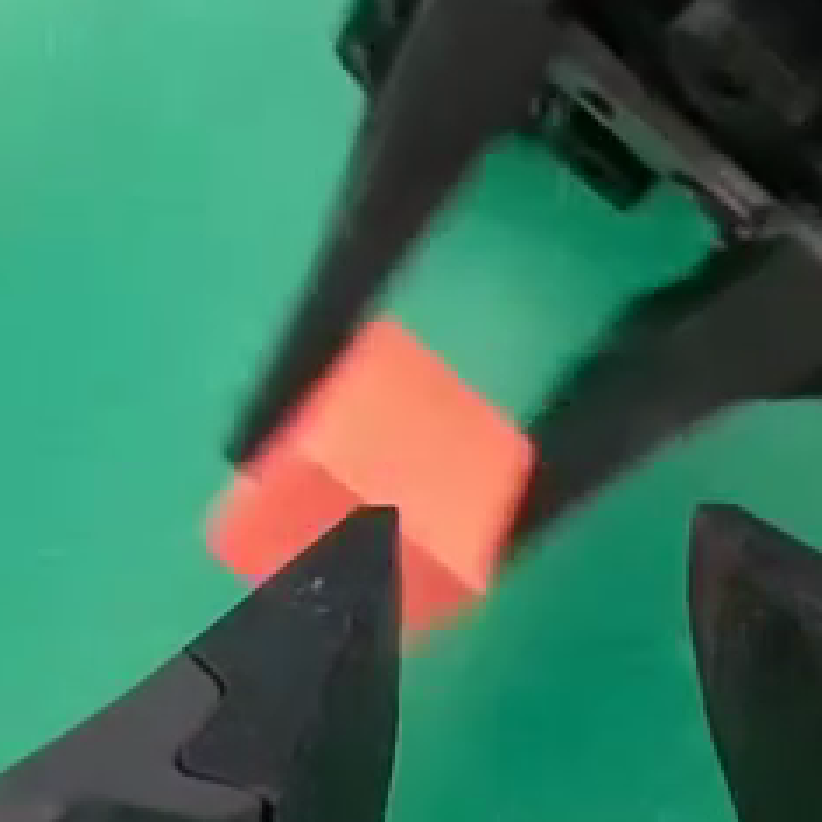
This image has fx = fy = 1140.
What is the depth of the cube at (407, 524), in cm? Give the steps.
Real size ≈ 3.3 cm
Opposite edges: (290, 424), (484, 591)
Size in the image = √((484 − 290)² + (591 − 424)²) = 256 px
Distance from the camera = focal length × real size / size in the image = 1140 × 3.3 / 256 = 14.7 cm
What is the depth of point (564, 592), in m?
0.275
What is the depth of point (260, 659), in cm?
7.3
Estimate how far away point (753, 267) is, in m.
0.160
